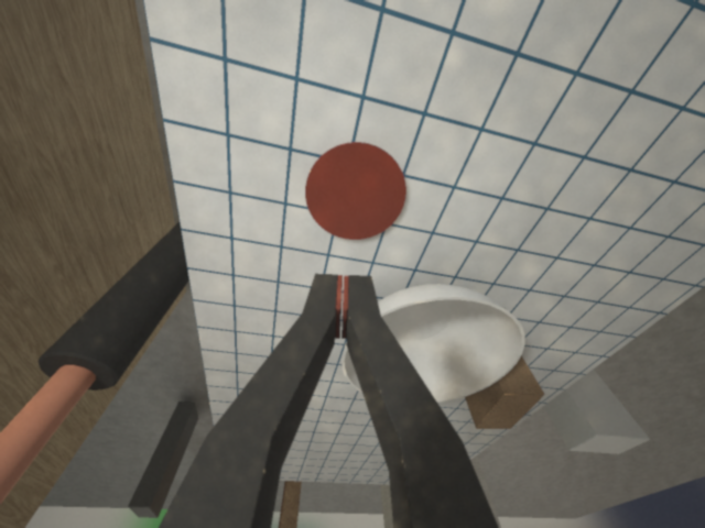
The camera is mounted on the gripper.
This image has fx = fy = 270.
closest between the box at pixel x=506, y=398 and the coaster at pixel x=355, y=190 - the coaster
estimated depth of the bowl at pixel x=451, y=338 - 13.9in
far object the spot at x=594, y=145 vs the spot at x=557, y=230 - the spot at x=557, y=230
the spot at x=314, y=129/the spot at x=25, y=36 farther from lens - the spot at x=25, y=36
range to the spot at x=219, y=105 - 7.7in
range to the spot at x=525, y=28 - 6.9in
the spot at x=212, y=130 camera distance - 8.1in
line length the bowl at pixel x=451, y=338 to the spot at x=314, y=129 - 11.5in
